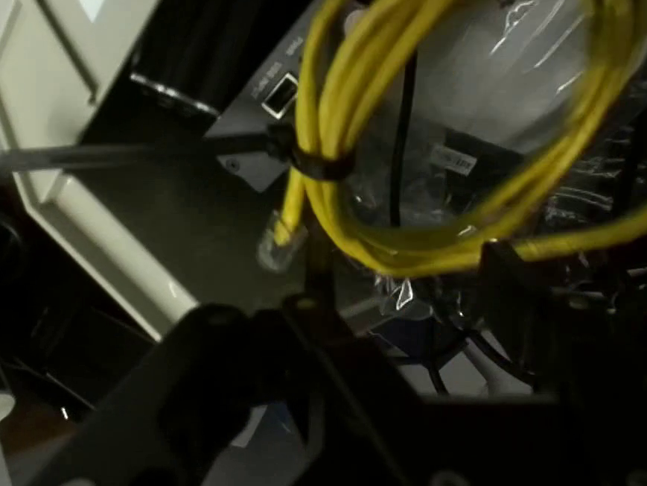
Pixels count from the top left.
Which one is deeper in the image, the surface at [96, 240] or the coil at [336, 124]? the surface at [96, 240]
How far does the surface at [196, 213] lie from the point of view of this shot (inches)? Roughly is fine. 8 inches
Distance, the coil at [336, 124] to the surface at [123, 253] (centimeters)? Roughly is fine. 8 centimeters
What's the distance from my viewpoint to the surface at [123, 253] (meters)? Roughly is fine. 0.18 meters
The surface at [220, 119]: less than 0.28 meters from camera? yes
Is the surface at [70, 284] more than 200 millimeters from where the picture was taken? yes
